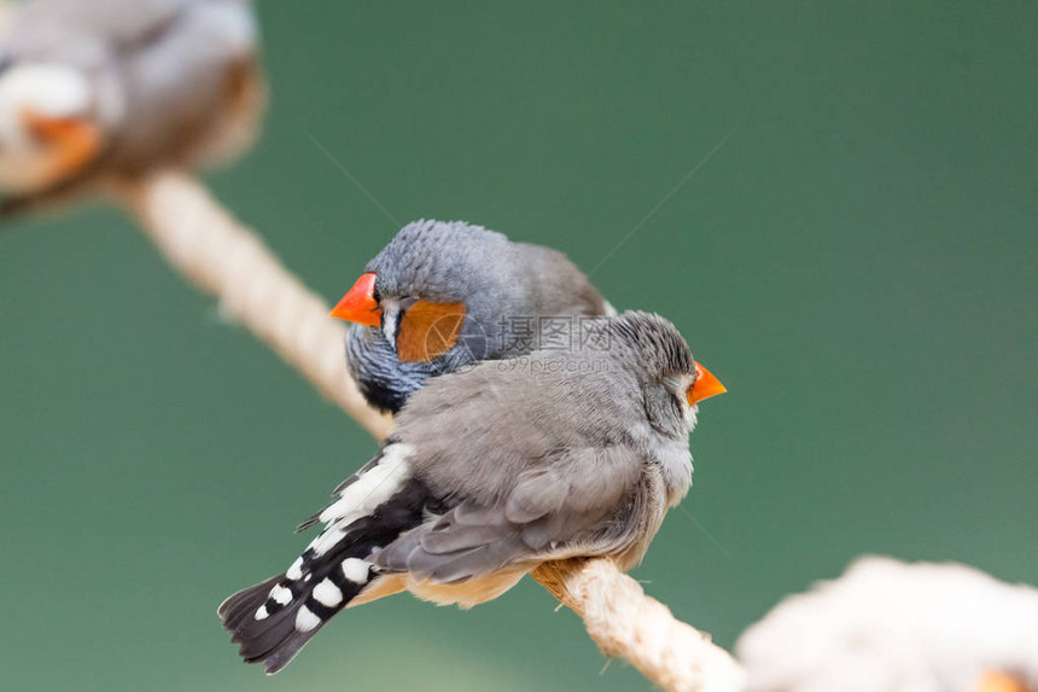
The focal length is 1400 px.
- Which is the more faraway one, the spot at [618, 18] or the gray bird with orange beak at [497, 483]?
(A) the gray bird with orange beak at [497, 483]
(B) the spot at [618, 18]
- B
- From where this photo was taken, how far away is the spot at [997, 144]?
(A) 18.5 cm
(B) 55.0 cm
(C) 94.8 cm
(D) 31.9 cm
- D
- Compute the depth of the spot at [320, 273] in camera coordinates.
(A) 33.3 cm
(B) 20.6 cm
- A
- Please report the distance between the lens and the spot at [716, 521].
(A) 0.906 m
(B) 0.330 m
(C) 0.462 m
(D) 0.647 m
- B
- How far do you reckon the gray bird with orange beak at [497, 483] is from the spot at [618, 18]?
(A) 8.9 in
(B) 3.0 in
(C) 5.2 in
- C
